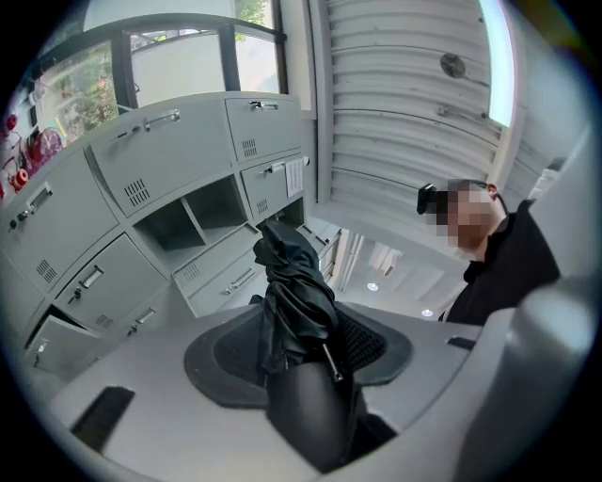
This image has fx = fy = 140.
Prompt: Nearer to camera: pixel (238, 334), or pixel (254, 174)?
A. pixel (238, 334)
B. pixel (254, 174)
Response: A.

Prompt: From where the camera stands, is pixel (277, 141) or pixel (273, 322) closer?
A. pixel (277, 141)
B. pixel (273, 322)
Response: B.

Prompt: Depth of pixel (309, 156) from the viewer?
A. 63.6 in
B. 39.5 in
Response: A.

Prompt: What's the depth of pixel (230, 187) in this frame?
A. 23.9 in
B. 11.6 in
C. 49.5 in
Response: A.

Prompt: For this image, determine the depth of pixel (359, 242).
A. 191.6 in
B. 89.8 in
C. 408.6 in
Response: A.

